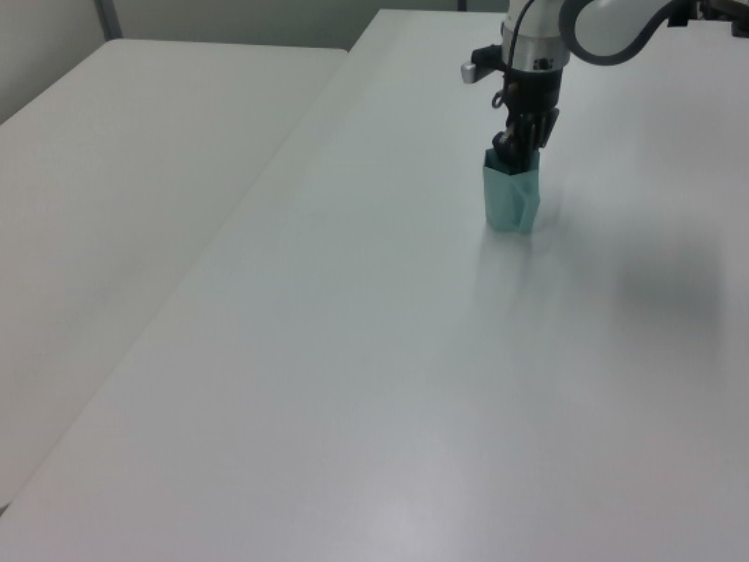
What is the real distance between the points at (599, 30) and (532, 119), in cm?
22.5
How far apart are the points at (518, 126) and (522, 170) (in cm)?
8.3
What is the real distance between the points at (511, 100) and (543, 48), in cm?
9.0
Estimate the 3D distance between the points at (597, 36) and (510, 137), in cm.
21.8
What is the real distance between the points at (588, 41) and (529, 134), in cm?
22.4
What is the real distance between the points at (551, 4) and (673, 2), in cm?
15.9
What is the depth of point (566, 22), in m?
0.937
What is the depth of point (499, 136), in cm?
111.4
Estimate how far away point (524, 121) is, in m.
1.117
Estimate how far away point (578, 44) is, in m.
0.934
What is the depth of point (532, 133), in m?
1.136
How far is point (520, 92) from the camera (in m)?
1.090
